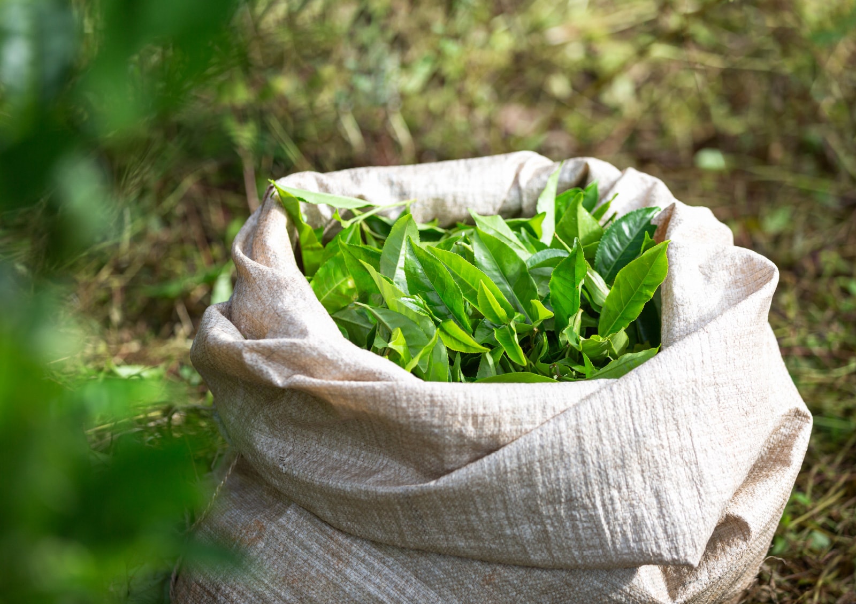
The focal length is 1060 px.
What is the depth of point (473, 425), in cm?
73.0
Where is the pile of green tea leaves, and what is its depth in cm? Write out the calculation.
Position in the image: (493, 286)
Edges: (305, 273), (657, 300)
Size in the image = √((657 − 305)² + (300 − 273)²) = 353 px
Physical size ≈ 28.5 cm
Depth = focal length × physical size / size in the image = 1060 × 28.5 / 353 = 85.6 cm
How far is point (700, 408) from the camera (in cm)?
74.6
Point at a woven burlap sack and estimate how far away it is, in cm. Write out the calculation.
Position in the image: (494, 447)
Edges: (229, 439), (811, 421)
Size in the image = √((811 − 229)² + (439 − 421)²) = 582 px
Physical size ≈ 42.0 cm
Depth = focal length × physical size / size in the image = 1060 × 42.0 / 582 = 76.5 cm
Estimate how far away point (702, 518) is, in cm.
71.8
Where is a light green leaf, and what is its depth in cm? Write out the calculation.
Position in the image: (332, 199)
Edges: (274, 186), (400, 204)
Size in the image = √((400 − 274)² + (204 − 186)²) = 127 px
Physical size ≈ 11.0 cm
Depth = focal length × physical size / size in the image = 1060 × 11.0 / 127 = 91.8 cm
